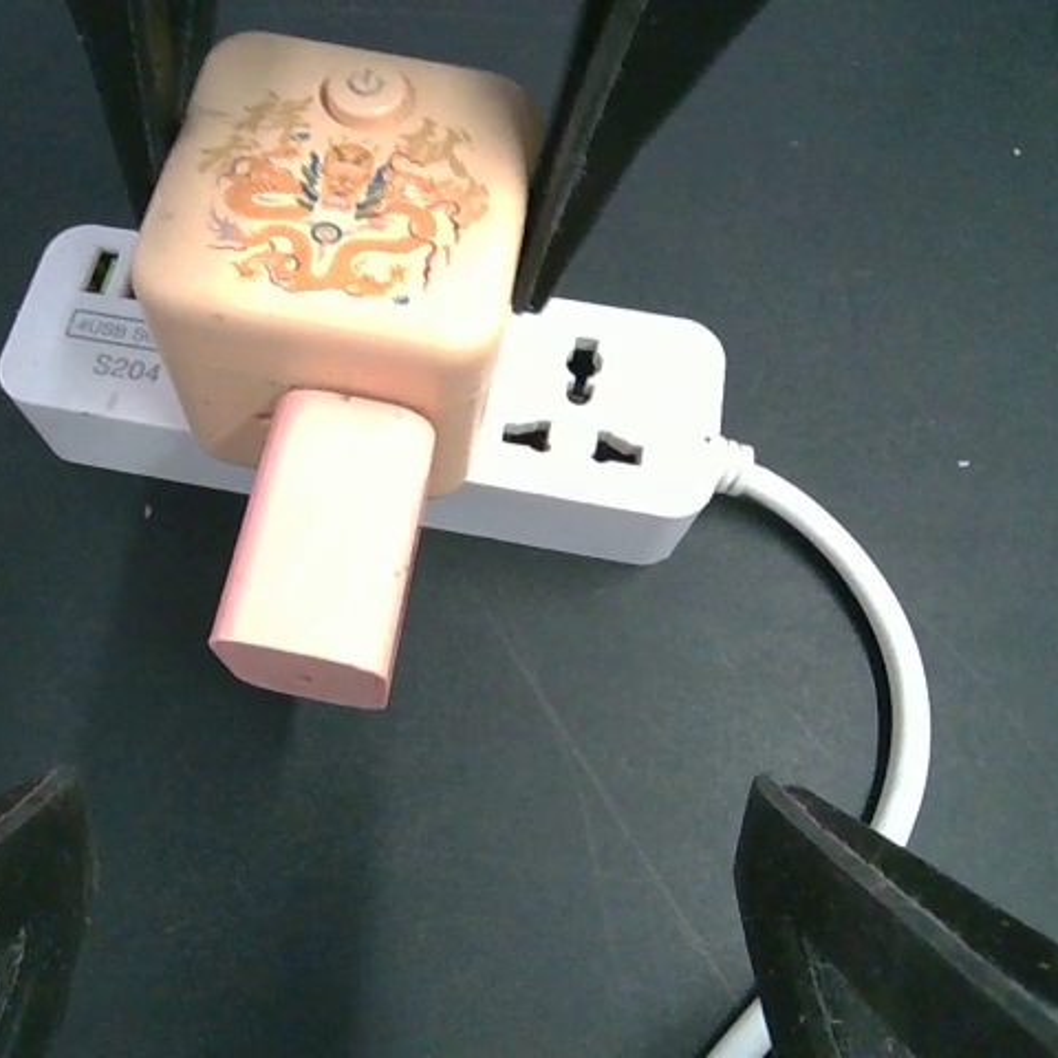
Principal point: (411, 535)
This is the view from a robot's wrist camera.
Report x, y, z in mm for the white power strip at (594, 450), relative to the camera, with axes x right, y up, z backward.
(39, 18, -187)
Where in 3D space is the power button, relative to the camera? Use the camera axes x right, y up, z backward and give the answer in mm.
(-7, 68, -133)
